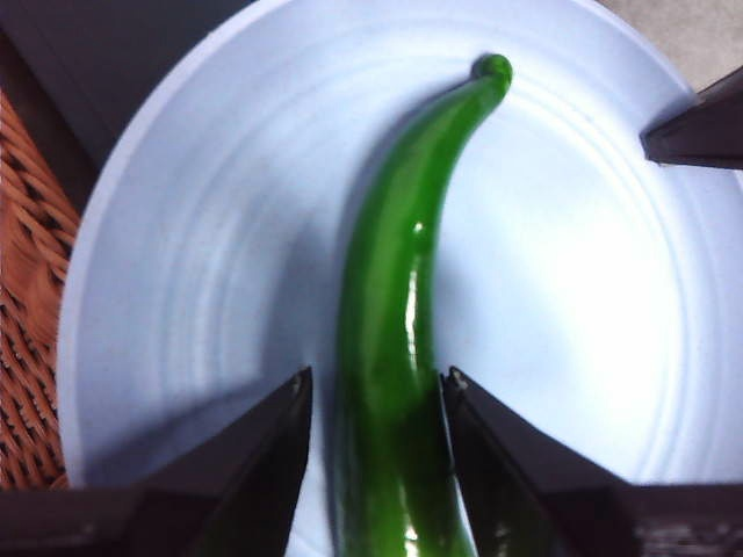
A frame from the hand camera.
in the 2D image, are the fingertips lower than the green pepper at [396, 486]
Nope.

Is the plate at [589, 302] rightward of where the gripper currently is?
yep

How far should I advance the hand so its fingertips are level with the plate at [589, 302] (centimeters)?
It's 5.4 centimeters.

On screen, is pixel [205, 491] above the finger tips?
Nope.

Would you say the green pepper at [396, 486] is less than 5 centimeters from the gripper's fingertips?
yep

